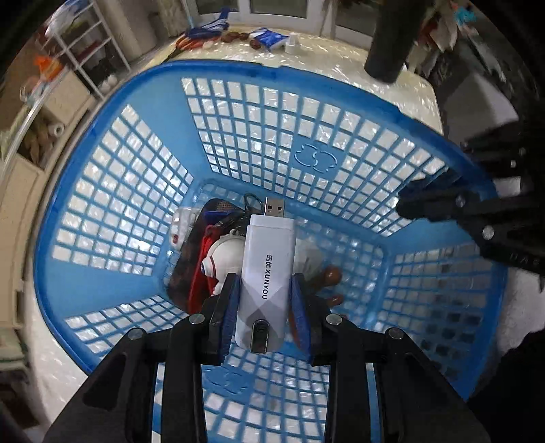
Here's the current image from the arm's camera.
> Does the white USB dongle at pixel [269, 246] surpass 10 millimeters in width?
yes
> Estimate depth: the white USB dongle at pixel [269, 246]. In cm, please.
about 12.1 centimeters
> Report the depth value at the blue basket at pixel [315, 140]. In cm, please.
about 11.8 centimeters
